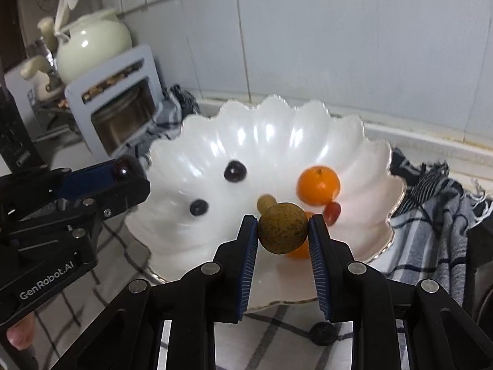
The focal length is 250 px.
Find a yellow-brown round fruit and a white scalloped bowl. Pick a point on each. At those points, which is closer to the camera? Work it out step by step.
Yellow-brown round fruit: at (282, 229), depth ≈ 11.2 cm
White scalloped bowl: at (278, 141), depth ≈ 34.1 cm
Comparison: 11.2 < 34.1
Closer to the camera: yellow-brown round fruit
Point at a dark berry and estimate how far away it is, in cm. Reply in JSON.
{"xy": [235, 171], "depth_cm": 29.8}
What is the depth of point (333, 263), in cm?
8.2
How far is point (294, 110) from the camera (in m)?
0.34
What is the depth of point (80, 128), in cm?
27.7
